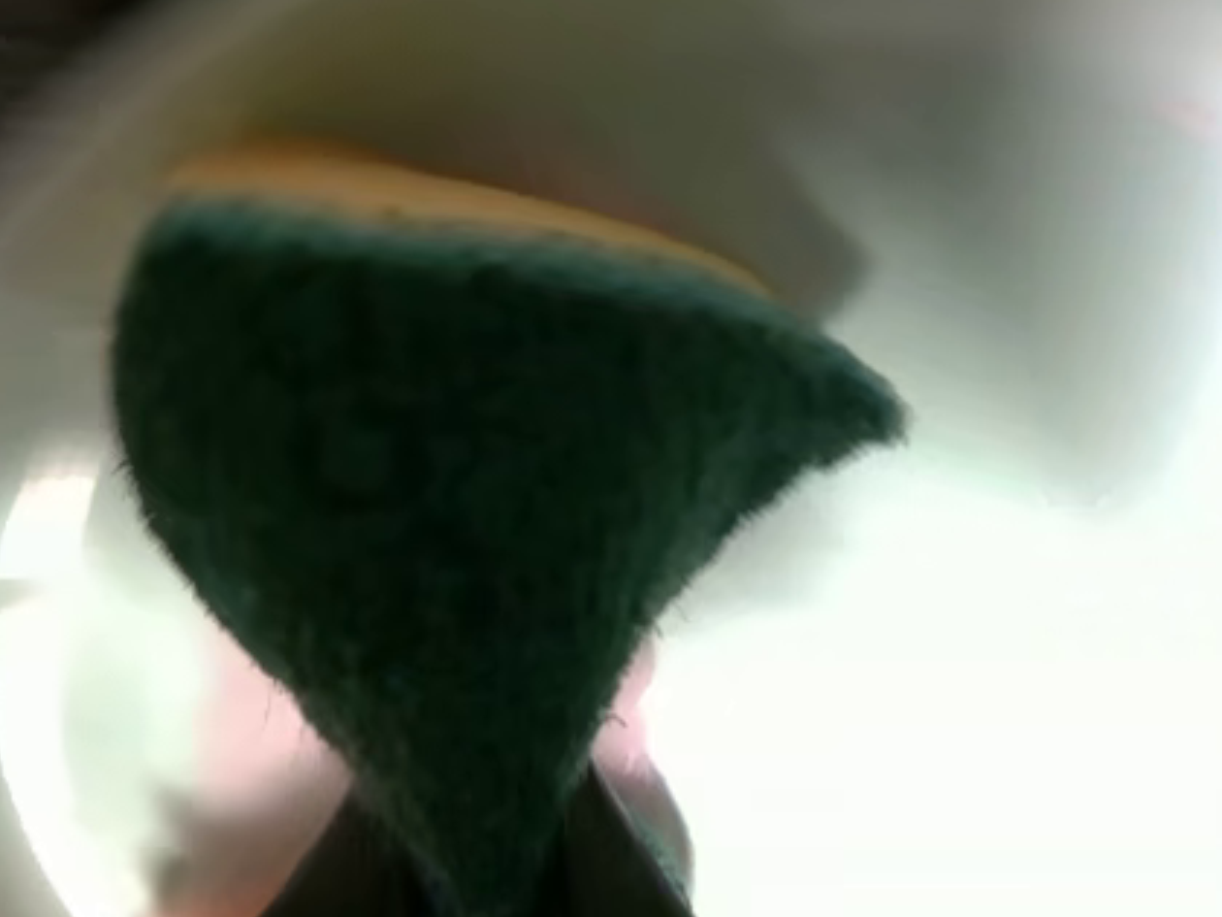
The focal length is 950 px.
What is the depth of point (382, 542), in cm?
6.7
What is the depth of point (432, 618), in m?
0.07
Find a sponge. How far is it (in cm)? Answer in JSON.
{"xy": [475, 397], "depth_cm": 6.7}
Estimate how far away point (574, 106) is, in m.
0.08
